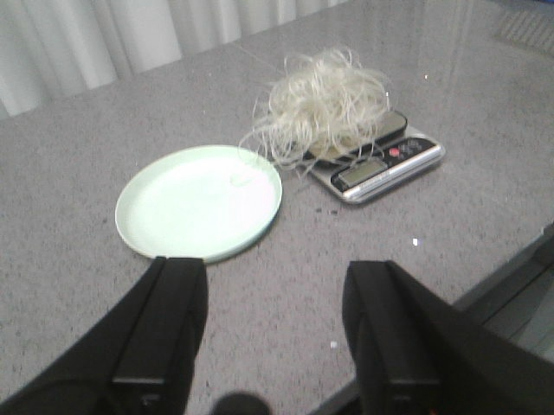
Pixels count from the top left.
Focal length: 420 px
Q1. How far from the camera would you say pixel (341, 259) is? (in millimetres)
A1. ~412 millimetres

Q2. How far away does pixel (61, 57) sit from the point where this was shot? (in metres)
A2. ~0.712 metres

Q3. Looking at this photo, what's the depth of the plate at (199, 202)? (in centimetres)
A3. ~48.0 centimetres

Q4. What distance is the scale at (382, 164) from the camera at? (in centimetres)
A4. ~48.0 centimetres

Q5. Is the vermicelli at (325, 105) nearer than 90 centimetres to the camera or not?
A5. Yes

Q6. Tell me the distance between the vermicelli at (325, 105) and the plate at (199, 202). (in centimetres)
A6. ~17.7 centimetres

